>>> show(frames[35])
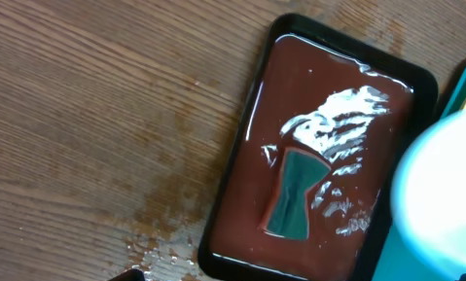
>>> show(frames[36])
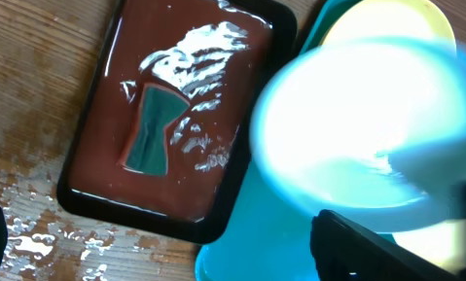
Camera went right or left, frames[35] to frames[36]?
Right
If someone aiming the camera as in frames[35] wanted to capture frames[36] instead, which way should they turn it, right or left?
Right
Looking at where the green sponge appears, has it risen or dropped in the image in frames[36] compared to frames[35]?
Risen
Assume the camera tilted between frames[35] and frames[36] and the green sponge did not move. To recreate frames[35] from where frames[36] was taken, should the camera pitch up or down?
Up
